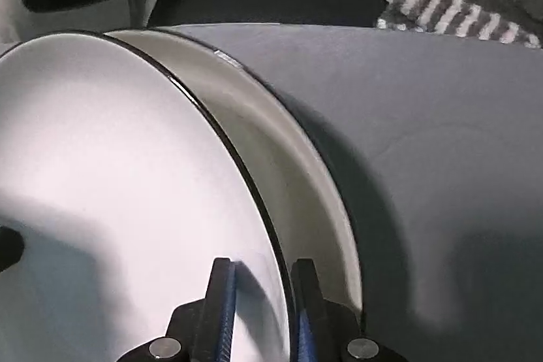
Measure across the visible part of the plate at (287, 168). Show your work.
True size ≈ 9.8 cm
Opposite edges: (166, 31), (361, 282)
Size in the image = √((361 − 166)² + (282 − 31)²) = 318 px
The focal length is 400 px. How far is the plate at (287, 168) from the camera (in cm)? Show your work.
Depth = focal length × true size / size in the image = 400 × 9.8 / 318 = 12.3 cm
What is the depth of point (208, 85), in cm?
12.1
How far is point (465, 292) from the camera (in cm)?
11.8
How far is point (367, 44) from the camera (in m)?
0.122
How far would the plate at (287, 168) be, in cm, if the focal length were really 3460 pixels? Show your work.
Depth = focal length × true size / size in the image = 3460 × 9.8 / 318 = 106.6 cm
